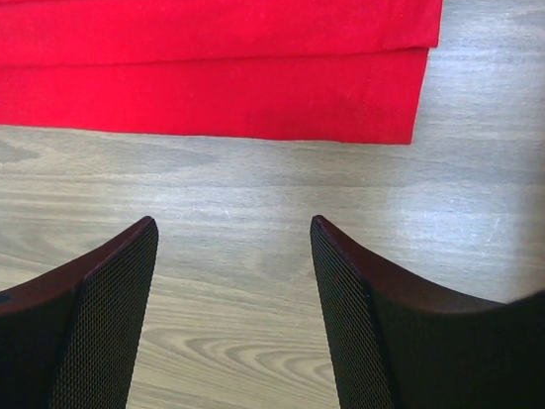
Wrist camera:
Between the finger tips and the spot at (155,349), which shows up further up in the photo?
The finger tips are further up in the photo.
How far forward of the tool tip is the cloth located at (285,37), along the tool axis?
10.4 cm along the approach axis.
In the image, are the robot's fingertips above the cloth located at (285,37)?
No.
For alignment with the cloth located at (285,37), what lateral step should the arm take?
Looks like 2.7 cm to the right.
